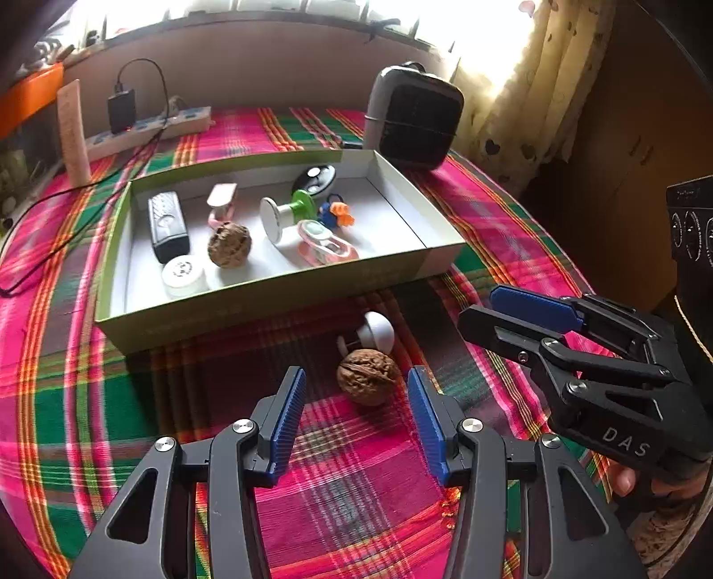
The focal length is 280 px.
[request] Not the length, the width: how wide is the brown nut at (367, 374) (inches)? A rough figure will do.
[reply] ~1 inch.
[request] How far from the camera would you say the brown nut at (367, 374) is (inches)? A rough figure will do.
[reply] ~5 inches.
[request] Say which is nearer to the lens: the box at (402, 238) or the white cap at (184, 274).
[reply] The white cap.
